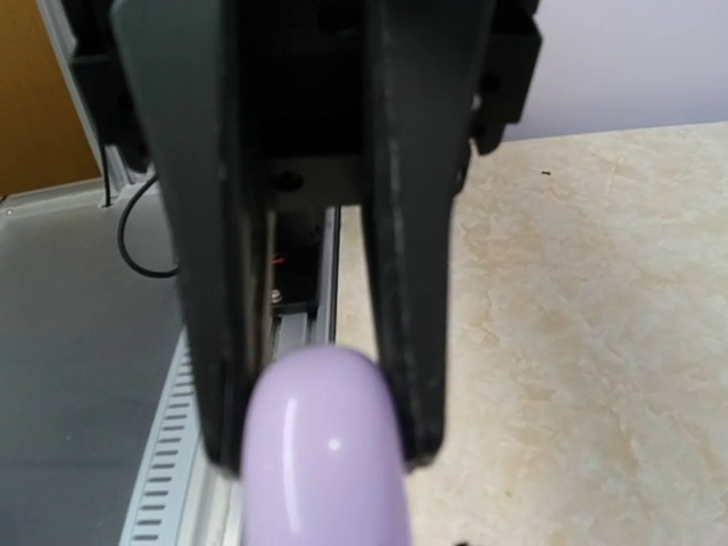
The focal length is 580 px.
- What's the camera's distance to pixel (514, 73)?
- about 12.3 cm
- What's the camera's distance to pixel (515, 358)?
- about 40.7 cm
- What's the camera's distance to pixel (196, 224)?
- about 8.0 cm
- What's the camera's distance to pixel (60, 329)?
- about 51.4 cm
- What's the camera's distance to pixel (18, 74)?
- about 84.5 cm
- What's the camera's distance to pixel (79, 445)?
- about 39.7 cm
